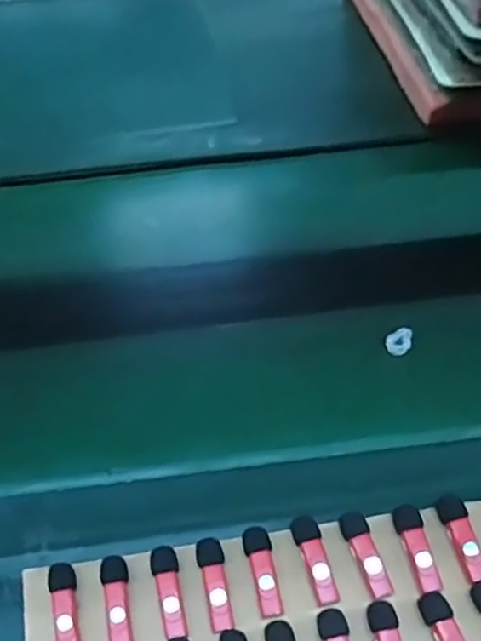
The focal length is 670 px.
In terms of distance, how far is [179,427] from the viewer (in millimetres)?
567

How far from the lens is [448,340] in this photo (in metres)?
0.727

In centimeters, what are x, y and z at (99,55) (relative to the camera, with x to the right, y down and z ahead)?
(-18.3, -32.4, 92.5)

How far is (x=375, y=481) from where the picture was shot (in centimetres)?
53.7

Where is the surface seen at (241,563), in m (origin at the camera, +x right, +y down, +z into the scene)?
(0.001, 0.173, 0.455)

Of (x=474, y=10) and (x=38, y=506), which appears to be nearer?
(x=38, y=506)

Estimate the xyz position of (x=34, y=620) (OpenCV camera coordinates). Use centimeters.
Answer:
(-14.2, 20.6, 42.2)

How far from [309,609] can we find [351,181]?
1.728 feet

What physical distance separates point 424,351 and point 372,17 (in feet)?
1.662

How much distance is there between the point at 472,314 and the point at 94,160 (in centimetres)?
45.3

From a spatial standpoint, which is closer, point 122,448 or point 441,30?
point 122,448

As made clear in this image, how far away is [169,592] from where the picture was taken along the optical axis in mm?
435

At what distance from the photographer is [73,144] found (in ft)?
2.679

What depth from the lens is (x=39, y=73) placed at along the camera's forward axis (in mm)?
891

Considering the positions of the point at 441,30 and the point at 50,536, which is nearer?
the point at 50,536

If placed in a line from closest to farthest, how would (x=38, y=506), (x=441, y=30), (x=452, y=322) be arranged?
(x=38, y=506)
(x=452, y=322)
(x=441, y=30)

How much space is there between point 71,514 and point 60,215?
401mm

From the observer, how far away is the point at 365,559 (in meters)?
0.458

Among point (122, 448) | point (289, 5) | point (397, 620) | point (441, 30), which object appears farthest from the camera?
point (289, 5)

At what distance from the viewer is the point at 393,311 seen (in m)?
0.730

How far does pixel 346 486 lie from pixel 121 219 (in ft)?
1.380

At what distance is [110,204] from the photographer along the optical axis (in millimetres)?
802

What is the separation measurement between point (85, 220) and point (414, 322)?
378mm
